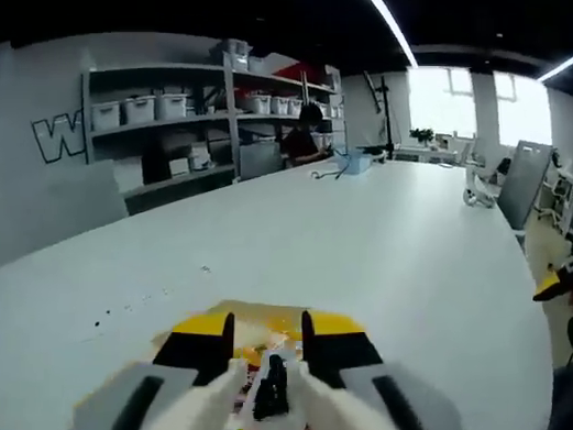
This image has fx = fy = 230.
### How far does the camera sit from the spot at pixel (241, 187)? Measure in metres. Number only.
1.066

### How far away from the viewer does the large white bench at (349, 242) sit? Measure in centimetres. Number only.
47.2

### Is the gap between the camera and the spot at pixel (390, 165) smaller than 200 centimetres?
Yes.

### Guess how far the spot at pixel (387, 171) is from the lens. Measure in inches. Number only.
48.2

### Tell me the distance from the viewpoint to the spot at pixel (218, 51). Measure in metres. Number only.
2.163

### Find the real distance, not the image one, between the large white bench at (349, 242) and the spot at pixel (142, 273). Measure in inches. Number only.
16.9

